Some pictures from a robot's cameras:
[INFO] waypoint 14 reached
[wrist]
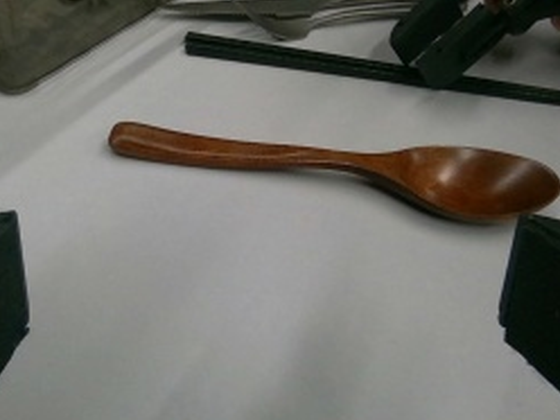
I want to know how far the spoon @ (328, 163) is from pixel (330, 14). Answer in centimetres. Close to 14.8 centimeters.
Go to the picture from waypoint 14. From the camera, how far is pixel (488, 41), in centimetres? About 25.4 centimeters from the camera.
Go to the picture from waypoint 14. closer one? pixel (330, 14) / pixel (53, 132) Pixel (53, 132) is closer.
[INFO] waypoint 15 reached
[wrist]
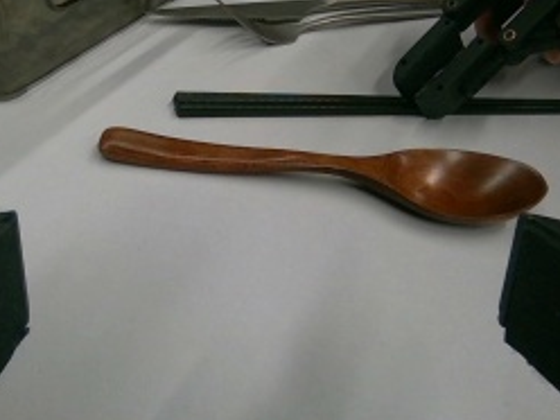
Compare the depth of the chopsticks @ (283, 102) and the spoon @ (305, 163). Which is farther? The chopsticks is further away.
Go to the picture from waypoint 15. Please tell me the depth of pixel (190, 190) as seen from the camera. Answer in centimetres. Around 20.0 centimeters.
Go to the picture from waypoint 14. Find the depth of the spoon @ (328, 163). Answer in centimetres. 21.0 centimeters.
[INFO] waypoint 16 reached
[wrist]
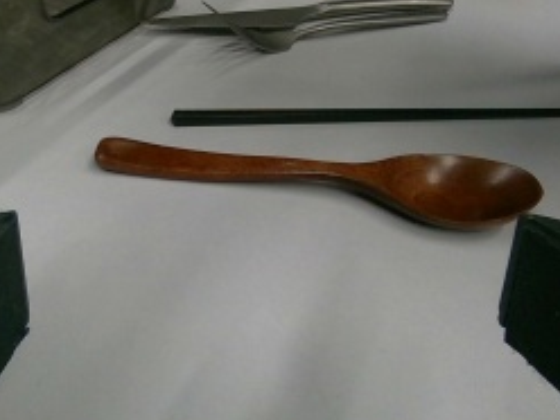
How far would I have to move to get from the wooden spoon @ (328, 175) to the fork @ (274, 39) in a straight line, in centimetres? I'd say 12.1 centimeters.
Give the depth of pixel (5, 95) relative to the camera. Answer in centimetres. It's roughly 20.9 centimeters from the lens.
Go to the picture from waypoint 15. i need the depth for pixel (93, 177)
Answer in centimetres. 19.4 centimeters from the camera.
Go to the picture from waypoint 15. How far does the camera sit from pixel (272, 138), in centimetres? Roughly 23.1 centimeters.
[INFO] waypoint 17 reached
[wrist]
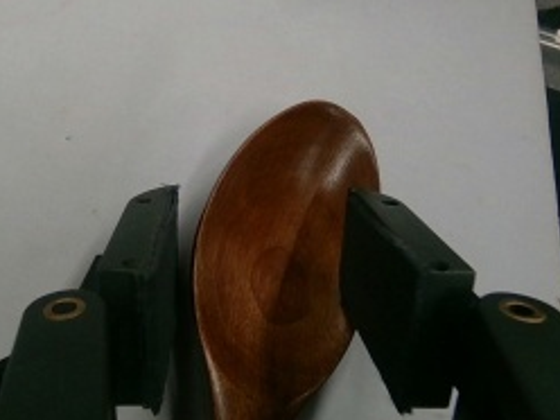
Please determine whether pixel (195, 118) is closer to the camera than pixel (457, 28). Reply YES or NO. YES
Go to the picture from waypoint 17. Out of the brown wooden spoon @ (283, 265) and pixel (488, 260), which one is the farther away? Pixel (488, 260) is farther.
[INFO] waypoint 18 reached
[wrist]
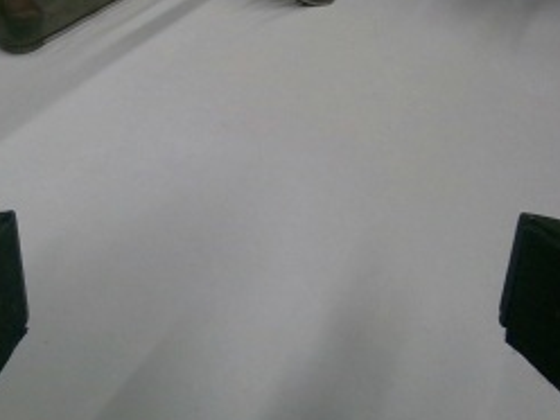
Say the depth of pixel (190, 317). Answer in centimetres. Around 14.2 centimeters.
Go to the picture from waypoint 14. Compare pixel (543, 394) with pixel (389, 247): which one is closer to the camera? Pixel (543, 394), I think.
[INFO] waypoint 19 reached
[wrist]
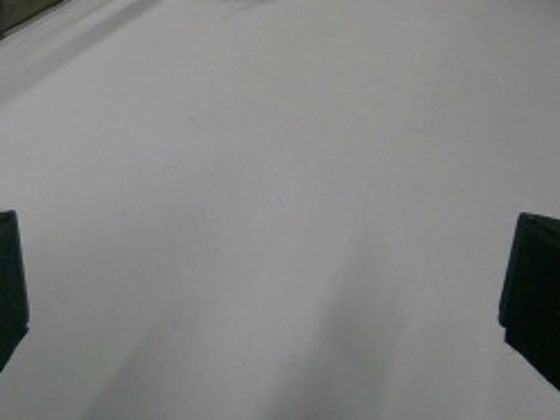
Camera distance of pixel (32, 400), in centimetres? Pixel (32, 400) sits about 11.5 centimeters away.
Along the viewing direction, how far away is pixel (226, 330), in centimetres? I'd say 13.8 centimeters.
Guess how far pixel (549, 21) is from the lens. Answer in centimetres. 30.2 centimeters.
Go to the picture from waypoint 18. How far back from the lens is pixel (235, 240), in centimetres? It's 16.2 centimeters away.
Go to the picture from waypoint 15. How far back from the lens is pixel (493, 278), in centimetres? The depth is 20.3 centimeters.
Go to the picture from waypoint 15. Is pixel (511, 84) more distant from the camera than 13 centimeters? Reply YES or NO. YES
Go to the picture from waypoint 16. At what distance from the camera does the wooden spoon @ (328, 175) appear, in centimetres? Around 21.2 centimeters.
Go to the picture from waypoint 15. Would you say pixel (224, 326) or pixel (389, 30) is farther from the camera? My answer is pixel (389, 30).
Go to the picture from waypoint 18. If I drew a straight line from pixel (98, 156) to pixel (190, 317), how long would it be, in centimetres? Just about 7.1 centimeters.
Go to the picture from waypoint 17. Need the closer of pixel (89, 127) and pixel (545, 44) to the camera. Pixel (89, 127) is closer.
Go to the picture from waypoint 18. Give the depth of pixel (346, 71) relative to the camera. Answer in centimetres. Maybe 23.5 centimeters.
